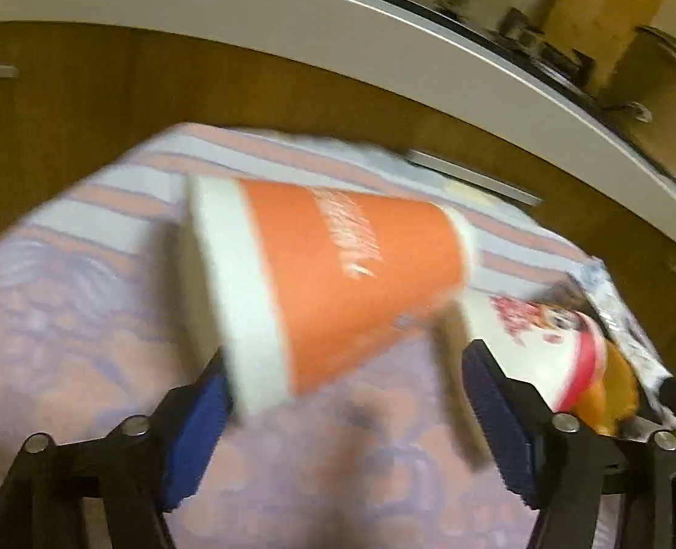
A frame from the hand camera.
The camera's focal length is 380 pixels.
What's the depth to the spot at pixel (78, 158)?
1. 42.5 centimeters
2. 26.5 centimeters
2.
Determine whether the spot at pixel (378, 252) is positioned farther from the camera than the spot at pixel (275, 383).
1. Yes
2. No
1.
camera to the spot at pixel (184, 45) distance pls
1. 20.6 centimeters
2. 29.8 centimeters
1.
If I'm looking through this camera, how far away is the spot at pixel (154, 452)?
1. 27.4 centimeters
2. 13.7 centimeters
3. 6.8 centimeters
3.
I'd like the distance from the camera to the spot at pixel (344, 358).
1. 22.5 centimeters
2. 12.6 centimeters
2.
